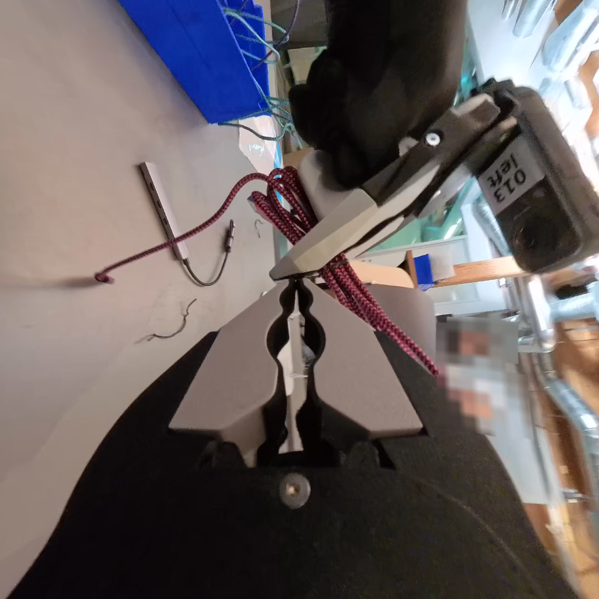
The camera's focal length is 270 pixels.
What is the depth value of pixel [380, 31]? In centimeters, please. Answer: 14.6 centimeters
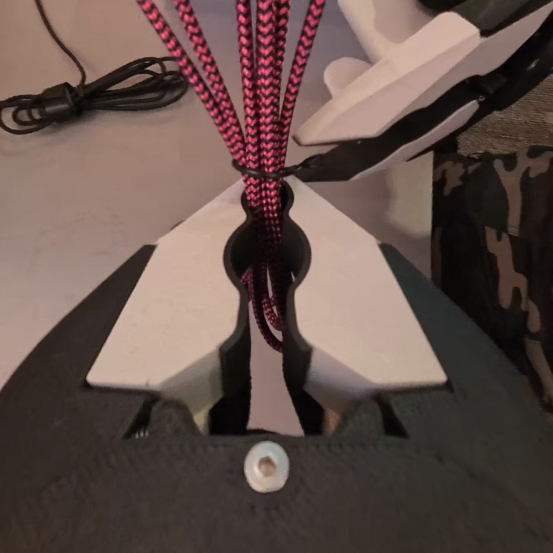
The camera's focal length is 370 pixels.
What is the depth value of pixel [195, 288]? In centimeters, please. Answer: 8.3 centimeters
